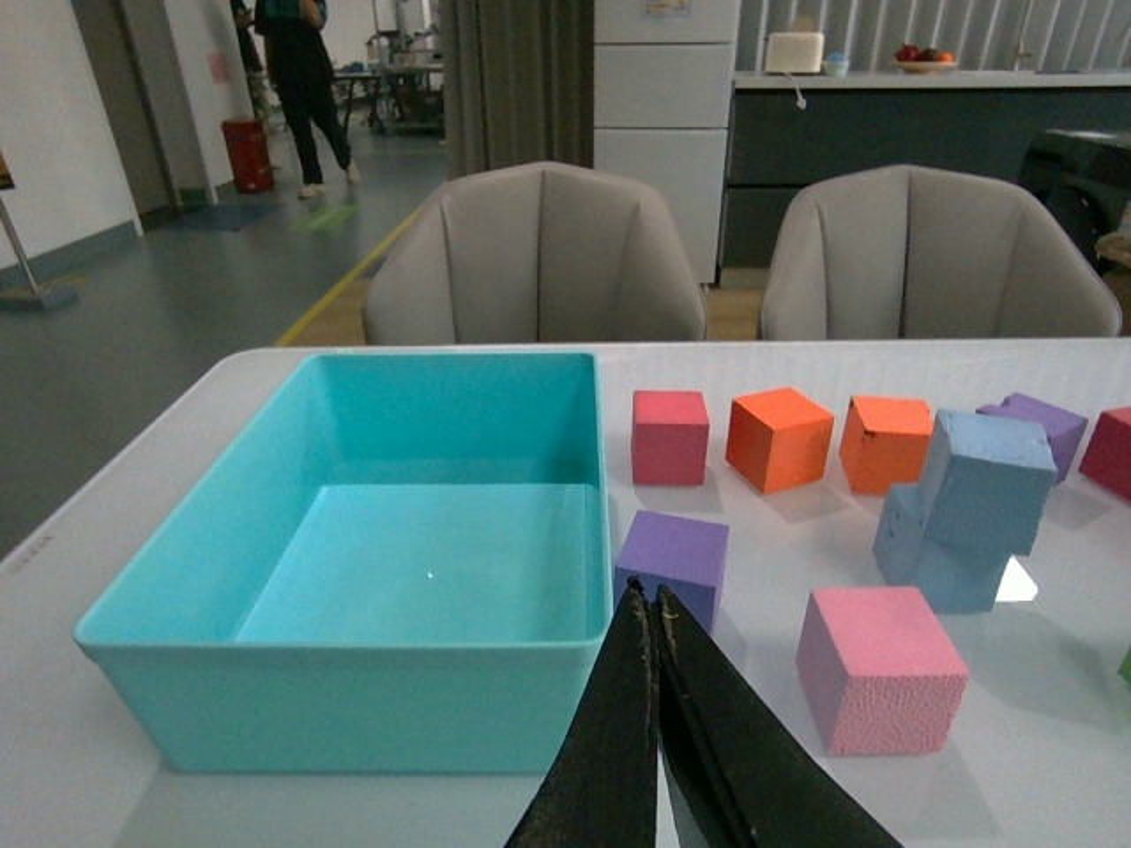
1. A tight bounding box around the pink cube at (880, 666) must grow to also include the purple cube at (677, 552). Which side edge has to be pushed outward, the left or right one?
Options: right | left
left
2. Viewing this photo the right way up, on which side of the purple cube at (677, 552) does the pink cube at (880, 666) appear: left or right?
Options: left | right
right
